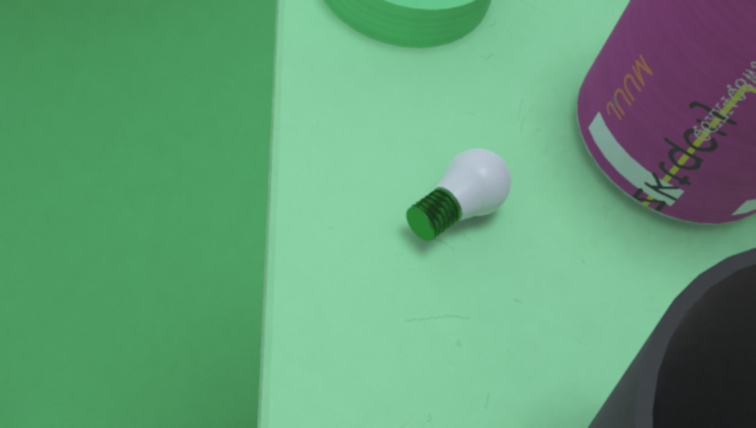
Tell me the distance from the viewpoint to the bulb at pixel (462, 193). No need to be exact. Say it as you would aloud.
Twenty-five centimetres.
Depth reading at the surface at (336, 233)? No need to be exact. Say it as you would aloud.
Twenty-five centimetres.
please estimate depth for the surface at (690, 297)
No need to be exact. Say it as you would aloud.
Fifteen centimetres.
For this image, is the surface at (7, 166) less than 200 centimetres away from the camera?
Yes.
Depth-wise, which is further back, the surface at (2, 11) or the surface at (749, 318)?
The surface at (2, 11).
